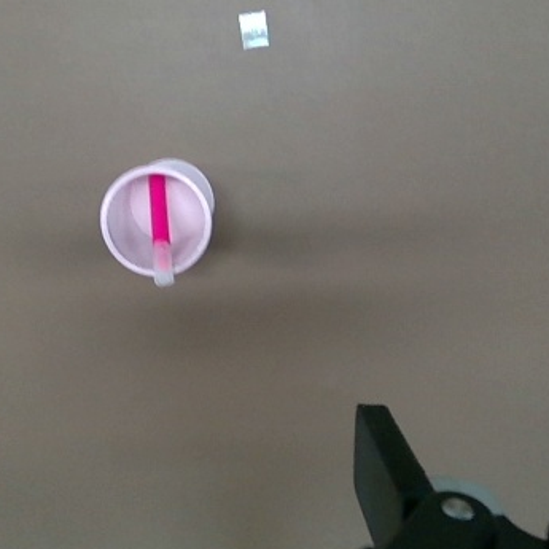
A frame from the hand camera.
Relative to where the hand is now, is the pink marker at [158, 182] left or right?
left
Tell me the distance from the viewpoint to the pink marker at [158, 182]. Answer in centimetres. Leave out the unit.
54.9
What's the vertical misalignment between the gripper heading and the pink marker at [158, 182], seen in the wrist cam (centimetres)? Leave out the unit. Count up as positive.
+3.1
